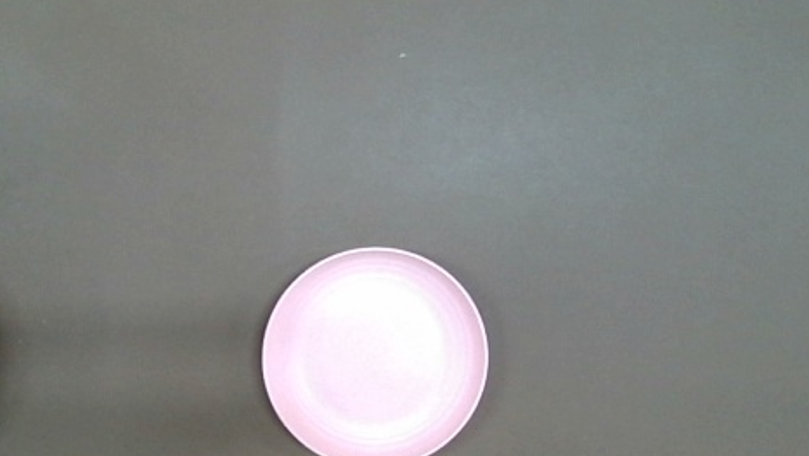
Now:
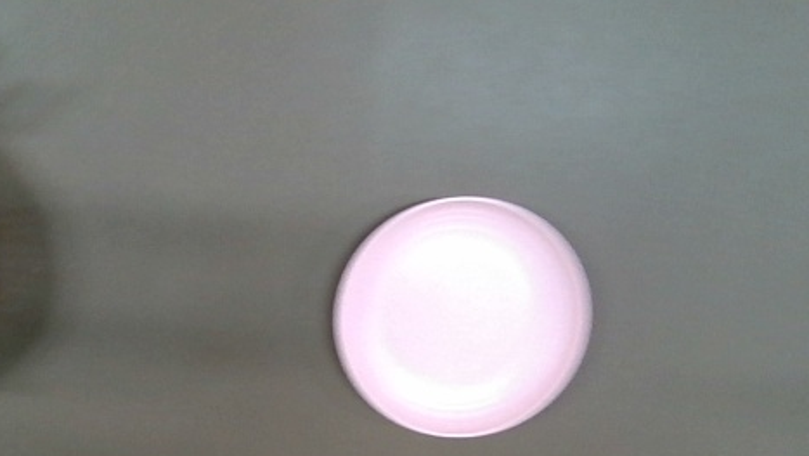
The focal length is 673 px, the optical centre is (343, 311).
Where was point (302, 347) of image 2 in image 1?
[236, 398]
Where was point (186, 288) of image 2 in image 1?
[126, 353]
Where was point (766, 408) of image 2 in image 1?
[665, 415]
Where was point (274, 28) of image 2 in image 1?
[187, 118]
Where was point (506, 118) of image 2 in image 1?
[396, 178]
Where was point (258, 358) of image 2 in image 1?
[198, 411]
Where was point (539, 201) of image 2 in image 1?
[434, 247]
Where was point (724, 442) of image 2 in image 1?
[633, 451]
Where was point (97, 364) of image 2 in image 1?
[49, 432]
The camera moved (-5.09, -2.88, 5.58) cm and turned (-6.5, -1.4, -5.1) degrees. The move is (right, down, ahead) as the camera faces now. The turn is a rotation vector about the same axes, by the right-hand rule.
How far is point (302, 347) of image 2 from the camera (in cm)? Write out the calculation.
Match in image 1: (236, 398)
Lens distortion: small
Corrected for the turn = (236, 398) rotated by (6.5, 1.4, 5.1) degrees = (250, 312)
Disparity in x = 250 - 302 = -52 px
Pixels from centre = 250 - 343 = -93 px
Depth = (focal length · move right - pixels from centre · move ahead) / disparity = (673 · (-5.09) - (-93) · 5.58) / (-52) = (-3425.57 - (-518.94)) / (-52) = -2906.63 / (-52) = 55.9 cm
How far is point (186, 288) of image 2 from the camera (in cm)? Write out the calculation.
Match in image 1: (126, 353)
Lens distortion: small
Corrected for the turn = (126, 353) rotated by (6.5, 1.4, 5.1) degrees = (144, 258)
Disparity in x = 144 - 186 = -42 px
Pixels from centre = 144 - 343 = -199 px
Depth = (focal length · move right - pixels from centre · move ahead) / disparity = (673 · (-5.09) - (-199) · 5.58) / (-42) = (-3425.57 - (-1110.42)) / (-42) = -2315.15 / (-42) = 55.1 cm
